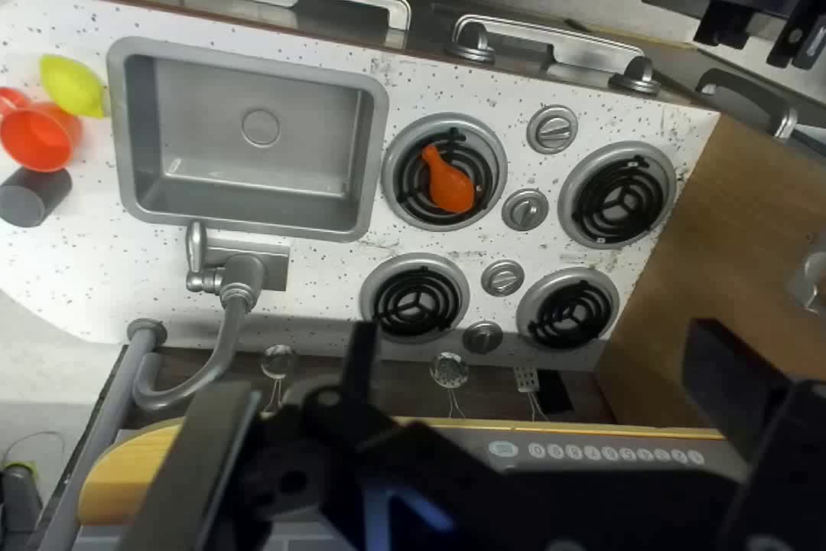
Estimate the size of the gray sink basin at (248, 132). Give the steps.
Real size ≈ 24.7 cm
Opposite edges: (113, 124), (378, 167)
Size in pixels = √((378 - 113)² + (167 - 124)²) = 268 px
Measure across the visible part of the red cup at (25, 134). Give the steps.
Real size ≈ 5.9 cm
Opposite edges: (12, 157), (45, 101)
Size in pixels = √((45 - 12)² + (157 - 101)²) = 65 px
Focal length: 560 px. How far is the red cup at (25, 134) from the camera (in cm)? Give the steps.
Depth = focal length · real size / size in pixels = 560 · 5.9 / 65 = 50.8 cm
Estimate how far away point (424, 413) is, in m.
0.619
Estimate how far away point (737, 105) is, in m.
0.623
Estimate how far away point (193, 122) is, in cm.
59.3
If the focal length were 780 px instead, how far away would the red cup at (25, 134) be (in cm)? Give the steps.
Depth = focal length · real size / size in pixels = 780 · 5.9 / 65 = 70.8 cm
